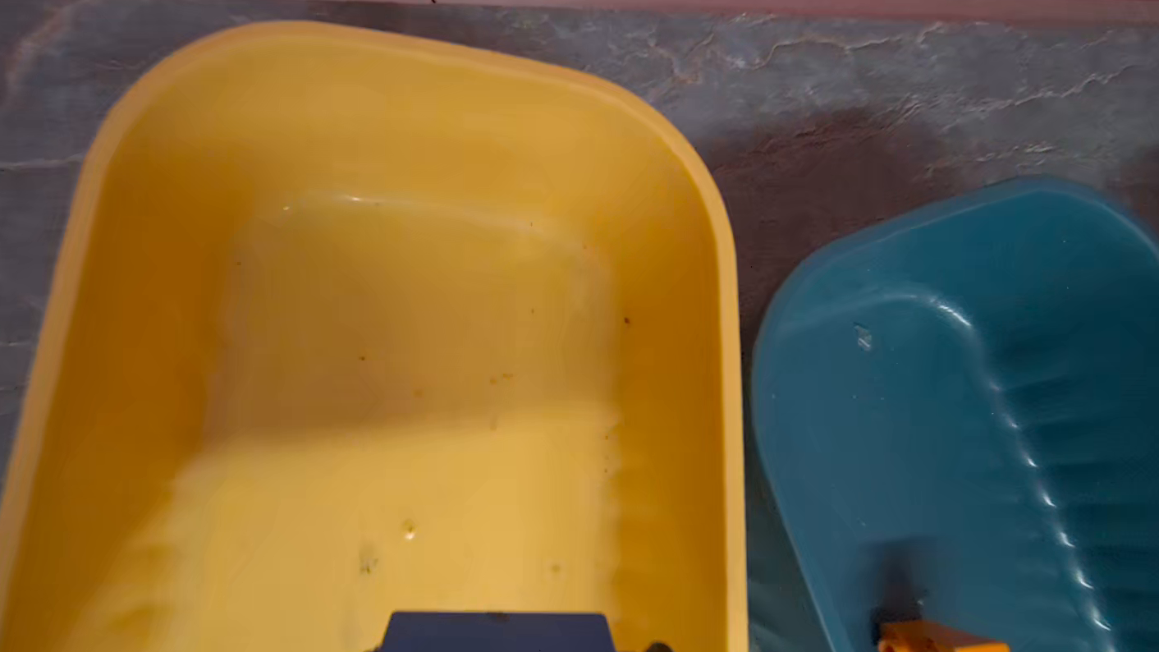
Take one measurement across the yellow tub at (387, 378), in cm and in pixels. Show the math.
Real span ≈ 16.3 cm
Opposite edges: (16, 441), (740, 437)
Span in pixels = √((740 - 16)² + (441 - 437)²) = 724 px
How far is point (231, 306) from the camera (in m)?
0.186
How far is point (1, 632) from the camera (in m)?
0.109
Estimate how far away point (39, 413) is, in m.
0.117
